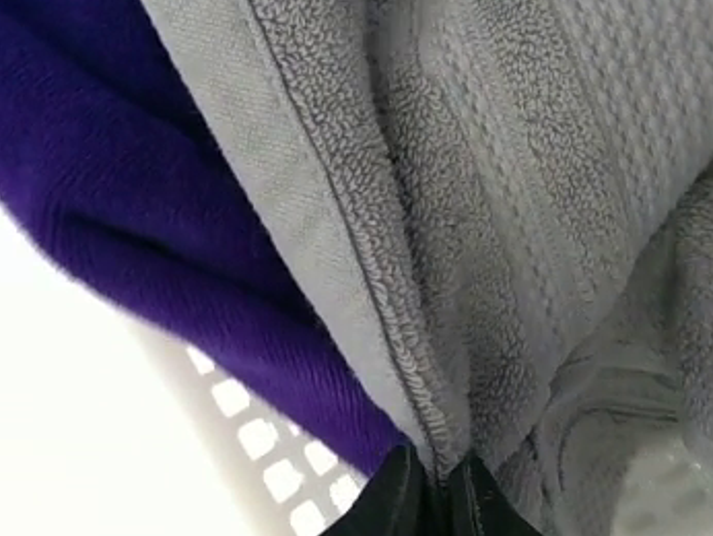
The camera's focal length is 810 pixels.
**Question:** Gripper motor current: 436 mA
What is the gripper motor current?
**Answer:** 436 mA

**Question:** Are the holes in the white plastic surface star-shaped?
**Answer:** No, they're roughly square.

**Question:** Now determine: the dark purple towel at [38, 130] or the spot at [458, 462], which is farther from the camera?
**Answer:** The dark purple towel at [38, 130] is the more distant one.

**Question:** What's the range from the camera to the grey towel at [635, 130]? Use inches. Round it.
**Answer:** Its depth is about 6 inches.

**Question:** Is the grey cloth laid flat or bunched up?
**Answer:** It is bunched up and gathered toward the gripper.

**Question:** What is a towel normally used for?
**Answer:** It is used for drying things, such as skin or hands.

